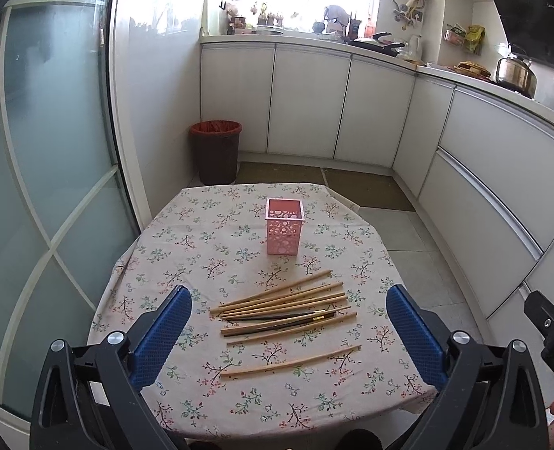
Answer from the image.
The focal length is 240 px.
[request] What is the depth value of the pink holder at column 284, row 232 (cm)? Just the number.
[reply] 48.8
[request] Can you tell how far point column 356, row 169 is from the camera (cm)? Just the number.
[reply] 145.3
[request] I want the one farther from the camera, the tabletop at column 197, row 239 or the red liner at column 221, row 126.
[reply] red liner
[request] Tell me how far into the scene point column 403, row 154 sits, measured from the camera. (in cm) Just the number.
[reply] 125.0
